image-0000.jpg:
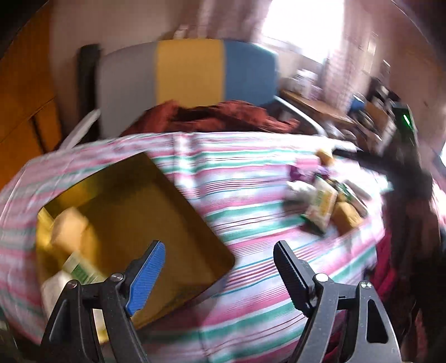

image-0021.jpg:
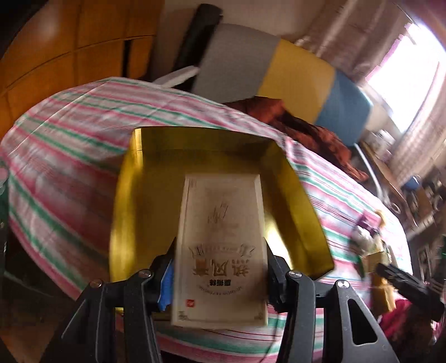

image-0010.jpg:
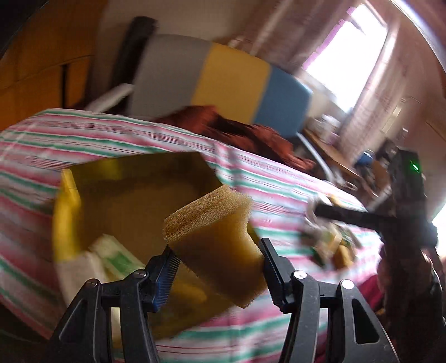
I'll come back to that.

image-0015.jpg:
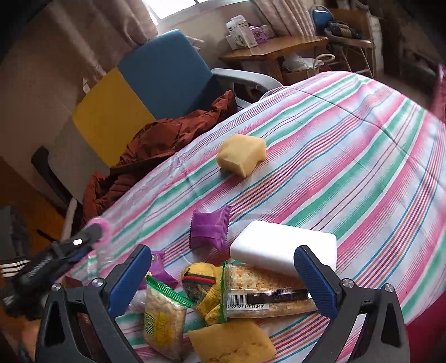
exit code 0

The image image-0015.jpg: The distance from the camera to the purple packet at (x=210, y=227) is 8.1 in.
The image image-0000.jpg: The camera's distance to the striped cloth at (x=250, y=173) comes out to 15.0 in.
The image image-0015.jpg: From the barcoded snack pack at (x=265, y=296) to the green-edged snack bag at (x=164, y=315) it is 4.2 in.
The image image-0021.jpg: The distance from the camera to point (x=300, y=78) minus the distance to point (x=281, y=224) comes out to 17.7 in.
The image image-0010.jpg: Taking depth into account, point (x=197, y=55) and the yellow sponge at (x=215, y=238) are 40.5 in apart.
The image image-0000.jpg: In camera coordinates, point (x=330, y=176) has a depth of 16.5 in.
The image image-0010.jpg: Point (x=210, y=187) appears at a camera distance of 13.1 in.
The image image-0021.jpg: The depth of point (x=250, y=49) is 27.1 in.
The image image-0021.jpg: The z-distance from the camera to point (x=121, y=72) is 29.6 in.
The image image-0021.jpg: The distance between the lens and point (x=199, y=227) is 3.9 in.
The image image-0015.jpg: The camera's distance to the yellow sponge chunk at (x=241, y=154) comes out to 9.4 in.
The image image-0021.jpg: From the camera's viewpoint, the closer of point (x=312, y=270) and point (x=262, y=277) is point (x=262, y=277).
